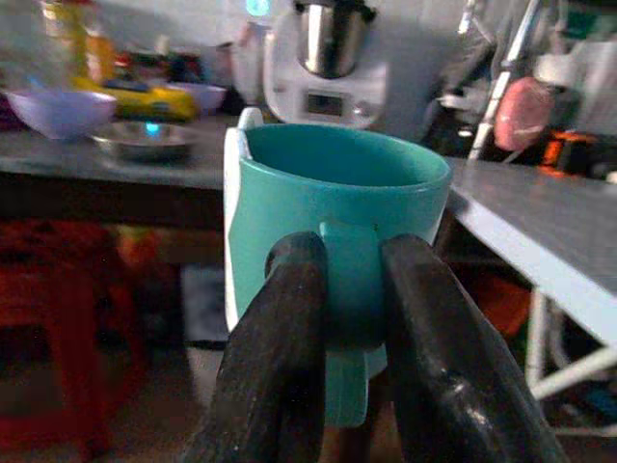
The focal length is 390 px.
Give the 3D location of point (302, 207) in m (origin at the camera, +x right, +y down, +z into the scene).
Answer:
(-0.001, -0.005, 0.105)

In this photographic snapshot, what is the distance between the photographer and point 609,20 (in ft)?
3.30

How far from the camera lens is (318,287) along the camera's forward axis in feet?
0.24

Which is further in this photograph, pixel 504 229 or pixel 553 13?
pixel 553 13

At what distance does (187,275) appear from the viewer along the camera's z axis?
1.10 meters

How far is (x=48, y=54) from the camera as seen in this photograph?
100.9 centimetres

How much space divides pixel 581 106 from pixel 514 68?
0.636ft

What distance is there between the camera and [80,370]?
2.686 ft

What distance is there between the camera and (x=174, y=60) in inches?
41.12

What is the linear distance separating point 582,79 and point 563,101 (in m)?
0.06

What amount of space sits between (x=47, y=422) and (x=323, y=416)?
1.02m

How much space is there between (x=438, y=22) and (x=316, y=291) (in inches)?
50.12

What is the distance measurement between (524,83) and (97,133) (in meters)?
0.80

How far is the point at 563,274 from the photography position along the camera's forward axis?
1.291ft

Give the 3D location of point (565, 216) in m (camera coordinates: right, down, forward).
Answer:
(0.370, -0.014, 0.554)

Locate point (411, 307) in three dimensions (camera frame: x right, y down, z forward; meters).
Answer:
(0.018, 0.014, 0.068)

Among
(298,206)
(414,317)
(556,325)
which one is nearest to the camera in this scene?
(414,317)

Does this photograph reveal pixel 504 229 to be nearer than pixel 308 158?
No

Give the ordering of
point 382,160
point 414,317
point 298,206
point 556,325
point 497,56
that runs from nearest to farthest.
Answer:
point 414,317
point 298,206
point 382,160
point 556,325
point 497,56

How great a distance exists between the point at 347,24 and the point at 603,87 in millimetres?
571

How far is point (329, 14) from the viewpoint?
2.763ft

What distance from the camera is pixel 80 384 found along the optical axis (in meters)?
0.83

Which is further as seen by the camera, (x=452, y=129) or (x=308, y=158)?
(x=452, y=129)
